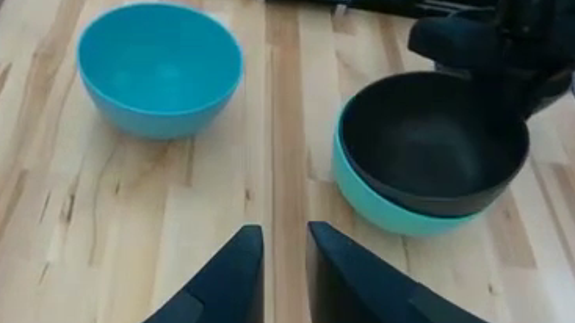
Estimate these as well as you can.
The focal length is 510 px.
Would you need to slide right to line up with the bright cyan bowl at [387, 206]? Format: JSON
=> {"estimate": true}
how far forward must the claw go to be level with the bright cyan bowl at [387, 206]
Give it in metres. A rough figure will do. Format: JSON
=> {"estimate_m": 0.28}
